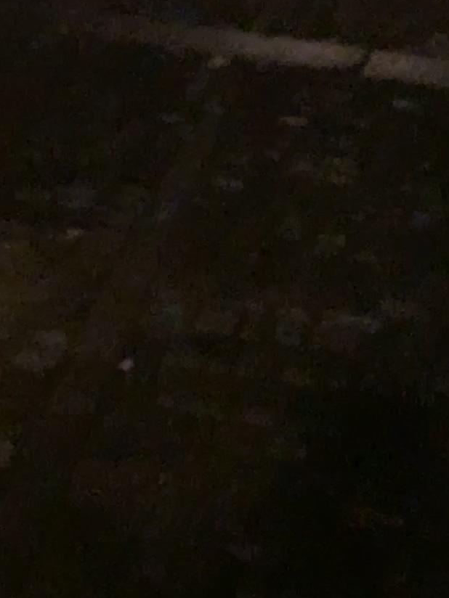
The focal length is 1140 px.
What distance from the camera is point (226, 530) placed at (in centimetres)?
187

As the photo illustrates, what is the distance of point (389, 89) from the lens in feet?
13.6

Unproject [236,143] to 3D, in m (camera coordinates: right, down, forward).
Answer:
(0.04, -0.48, 3.47)

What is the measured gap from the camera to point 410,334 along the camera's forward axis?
2.48 m

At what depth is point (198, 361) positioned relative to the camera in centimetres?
231

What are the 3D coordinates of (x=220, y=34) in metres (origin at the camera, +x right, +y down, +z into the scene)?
(-0.02, -1.08, 4.58)

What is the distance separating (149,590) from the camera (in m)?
1.74

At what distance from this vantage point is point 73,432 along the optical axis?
2058mm

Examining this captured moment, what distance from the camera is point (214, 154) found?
337 centimetres

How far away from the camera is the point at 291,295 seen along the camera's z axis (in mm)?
2586

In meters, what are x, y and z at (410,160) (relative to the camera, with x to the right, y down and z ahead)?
(0.57, -0.42, 3.45)

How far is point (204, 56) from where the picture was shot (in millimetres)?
4304
